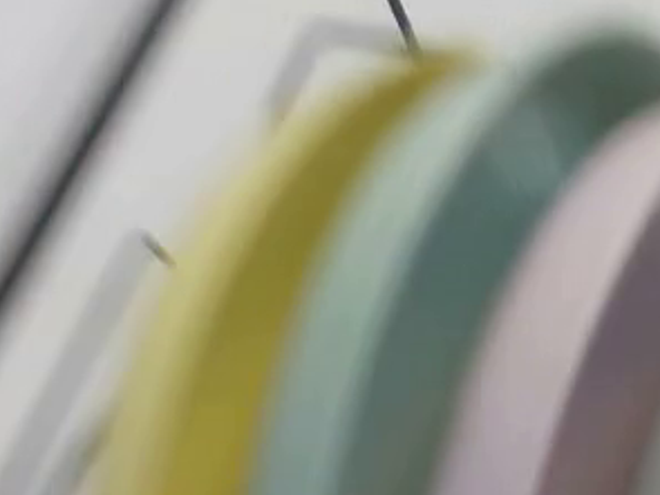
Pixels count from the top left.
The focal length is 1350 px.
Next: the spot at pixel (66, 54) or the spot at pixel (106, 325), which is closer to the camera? The spot at pixel (106, 325)
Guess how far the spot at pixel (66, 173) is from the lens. Around 23.4 in
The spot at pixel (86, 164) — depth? Around 23.3 in
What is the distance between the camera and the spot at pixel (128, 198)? Around 22.4 in
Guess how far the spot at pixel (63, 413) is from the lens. Around 20.4 in
